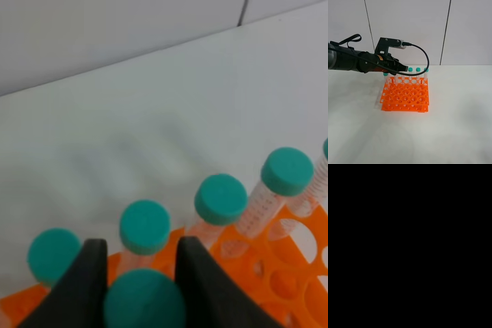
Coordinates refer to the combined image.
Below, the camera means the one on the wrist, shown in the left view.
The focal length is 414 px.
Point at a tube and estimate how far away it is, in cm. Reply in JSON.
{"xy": [145, 300], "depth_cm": 9.6}
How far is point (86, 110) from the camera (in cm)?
38.8
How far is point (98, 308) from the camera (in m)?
0.098
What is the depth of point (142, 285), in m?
0.099
